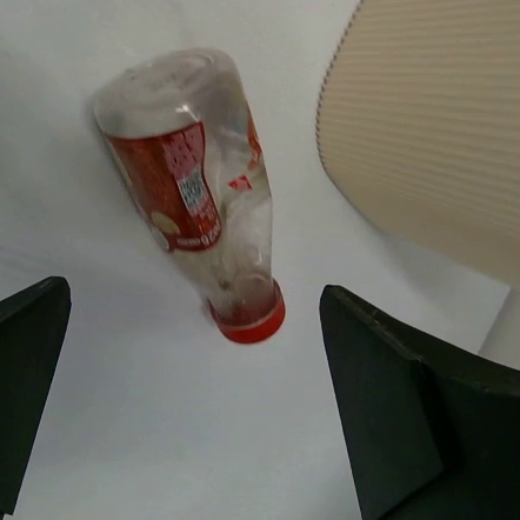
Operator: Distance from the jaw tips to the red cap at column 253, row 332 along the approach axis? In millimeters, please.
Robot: 36 millimeters
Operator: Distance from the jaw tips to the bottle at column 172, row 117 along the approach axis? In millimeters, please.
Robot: 52 millimeters
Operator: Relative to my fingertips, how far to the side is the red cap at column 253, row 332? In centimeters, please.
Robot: 2.8 centimeters right
